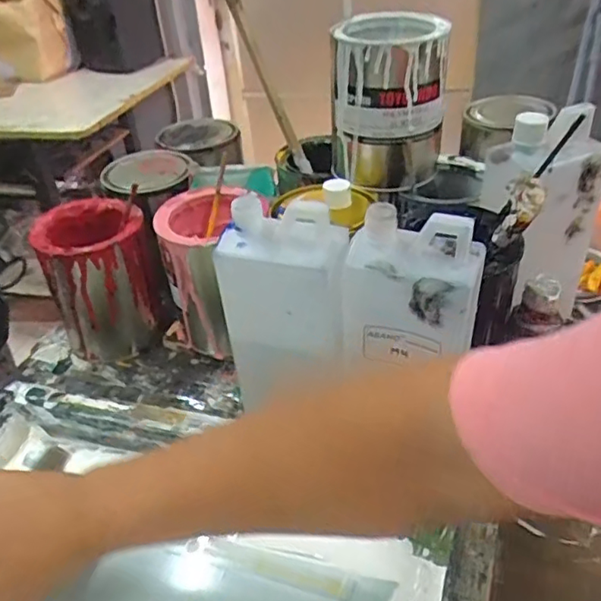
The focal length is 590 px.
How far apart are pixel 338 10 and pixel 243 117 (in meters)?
0.559

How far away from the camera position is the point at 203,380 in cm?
61.7

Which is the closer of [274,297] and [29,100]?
[274,297]

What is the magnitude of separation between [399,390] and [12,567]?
0.840ft

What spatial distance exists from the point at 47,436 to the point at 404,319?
1.145 feet

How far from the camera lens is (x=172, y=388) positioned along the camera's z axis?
607mm

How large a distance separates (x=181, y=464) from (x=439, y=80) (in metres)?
0.402

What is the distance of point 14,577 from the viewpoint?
357 millimetres

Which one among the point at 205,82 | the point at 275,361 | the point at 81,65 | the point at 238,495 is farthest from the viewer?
the point at 205,82

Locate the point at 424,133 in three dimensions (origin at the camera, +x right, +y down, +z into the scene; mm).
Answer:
(114, -154, 546)

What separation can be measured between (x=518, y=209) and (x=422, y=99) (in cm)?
13.8

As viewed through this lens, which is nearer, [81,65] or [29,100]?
[29,100]

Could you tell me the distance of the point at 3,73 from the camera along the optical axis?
1.770 metres

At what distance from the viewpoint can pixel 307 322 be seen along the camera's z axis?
45.9 centimetres

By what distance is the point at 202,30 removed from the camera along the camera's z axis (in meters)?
1.955

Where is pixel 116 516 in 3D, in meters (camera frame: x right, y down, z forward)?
(-0.110, 0.129, 0.354)

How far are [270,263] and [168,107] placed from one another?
1640 millimetres

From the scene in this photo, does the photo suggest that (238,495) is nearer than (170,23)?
Yes

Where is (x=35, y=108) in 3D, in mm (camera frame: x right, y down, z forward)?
(-667, -484, 1491)

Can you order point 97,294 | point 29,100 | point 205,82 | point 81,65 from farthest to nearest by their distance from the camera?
point 205,82, point 81,65, point 29,100, point 97,294

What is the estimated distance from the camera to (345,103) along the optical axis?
0.542m

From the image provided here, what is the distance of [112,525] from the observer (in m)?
0.355

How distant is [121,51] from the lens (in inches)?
66.69
